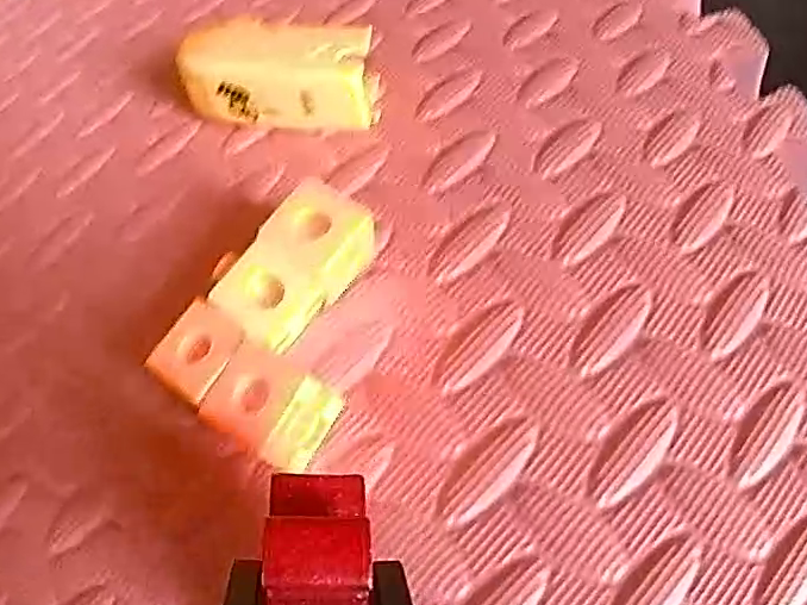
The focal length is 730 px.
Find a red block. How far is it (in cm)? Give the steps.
Location: (294, 493)
Opposite edges: (271, 494), (365, 496)
Apparent size = sqrt((365 - 271)**2 + (496 - 494)**2) = 94 px
Actual size ~ 1.5 cm
Depth = focal length * actual size / apparent size = 730 * 1.5 / 94 = 11.6 cm
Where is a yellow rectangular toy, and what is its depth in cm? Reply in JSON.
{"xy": [242, 69], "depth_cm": 20.3}
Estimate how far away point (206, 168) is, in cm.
22.2
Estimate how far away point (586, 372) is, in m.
0.16
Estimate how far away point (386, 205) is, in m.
0.20
